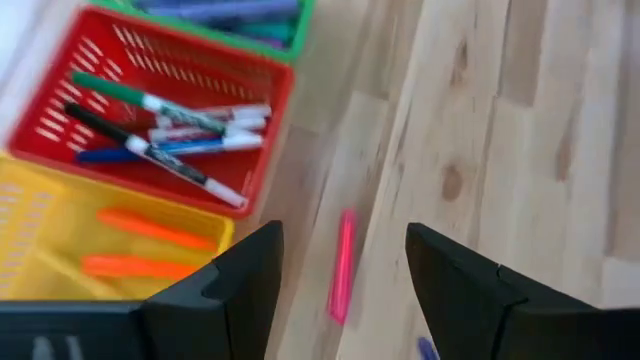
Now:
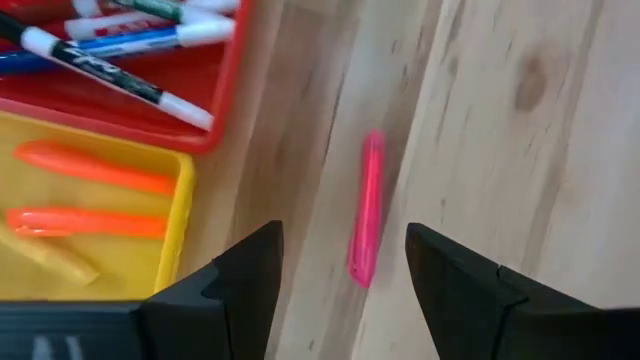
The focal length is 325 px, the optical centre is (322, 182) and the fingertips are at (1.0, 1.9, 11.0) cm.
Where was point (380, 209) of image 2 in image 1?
[351, 266]
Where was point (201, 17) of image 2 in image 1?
[239, 132]
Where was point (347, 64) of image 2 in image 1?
[330, 165]
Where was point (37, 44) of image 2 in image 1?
[137, 146]
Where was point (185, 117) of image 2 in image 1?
[223, 196]
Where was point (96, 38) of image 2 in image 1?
[168, 142]
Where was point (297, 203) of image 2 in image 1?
[292, 263]
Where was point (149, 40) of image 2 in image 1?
[205, 146]
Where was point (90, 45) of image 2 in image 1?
[166, 147]
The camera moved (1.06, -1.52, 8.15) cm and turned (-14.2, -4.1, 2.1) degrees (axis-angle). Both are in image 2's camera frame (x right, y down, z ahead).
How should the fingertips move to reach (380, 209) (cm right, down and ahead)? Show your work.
Match in image 1: (351, 266)
Lens distortion: small
Corrected for the turn = (351, 266) rotated by (14.2, 4.1, -2.1) degrees = (375, 183)
Parallax in y = 183 - 209 = -26 px
Pixels from centre = 183 - 182 = 1 px
Depth = (focal length × move down - pixels from centre × move ahead) / parallax = (325 × (-1.52) - 1 × 8.15) / (-26) = (-494 - 8.15) / (-26) = -502.15 / (-26) = 19.3 cm
Right of the camera = (x - centre x) × depth / focal length = (380 - 322) × 19.3 / 325 = 3.4 cm
Down from the camera = (y - centre y) × depth / focal length = (209 - 182) × 19.3 / 325 = 1.6 cm
From the fingertips = (right, down, depth) - fingertips = (3.4, 1.6, 19.3) - (1.0, 1.9, 11.0) = (2.4, -0.3, 8.3) cm
Between the fingers? no
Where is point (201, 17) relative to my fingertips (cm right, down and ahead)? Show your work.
Match in image 1: (239, 132)
Lens distortion: small
Corrected for the turn = (239, 132) rotated by (14.2, 4.1, -2.1) degrees = (255, 49)
Parallax in x = 255 - 201 = 54 px
Pixels from centre = 255 - 322 = -67 px
Depth = (focal length × move right - pixels from centre × move ahead) / parallax = (325 × 1.06 - (-67) × 8.15) / 54 = (344.5 - (-546.05)) / 54 = 890.55 / 54 = 16.5 cm
Right of the camera = (x - centre x) × depth / focal length = (201 - 322) × 16.5 / 325 = -6.1 cm
Down from the camera = (y - centre y) × depth / focal length = (17 - 182) × 16.5 / 325 = -8.4 cm
From the fingertips = (right, down, depth) - fingertips = (-6.1, -8.4, 16.5) - (1.0, 1.9, 11.0) = (-7.1, -10.3, 5.5) cm
Between the fingers? no
